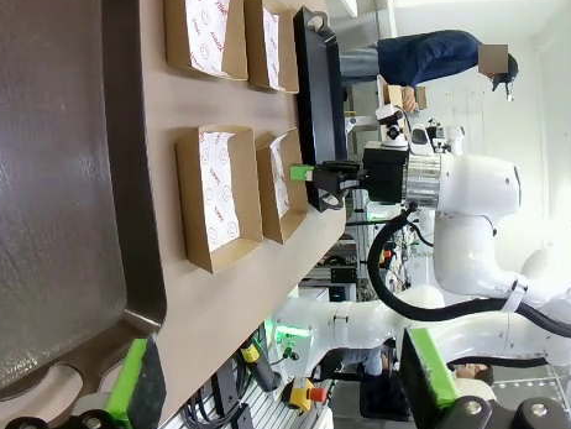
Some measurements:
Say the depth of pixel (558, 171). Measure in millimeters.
3861 millimeters from the camera.

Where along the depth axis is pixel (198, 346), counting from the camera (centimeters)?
It's roughly 44.9 centimeters from the lens.

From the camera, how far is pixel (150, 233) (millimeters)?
342 millimeters, roughly.

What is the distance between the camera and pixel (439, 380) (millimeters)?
Close to 102 millimeters.

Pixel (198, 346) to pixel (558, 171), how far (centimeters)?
Somewhere around 444.6 centimeters.

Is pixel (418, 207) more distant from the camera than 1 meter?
Nope

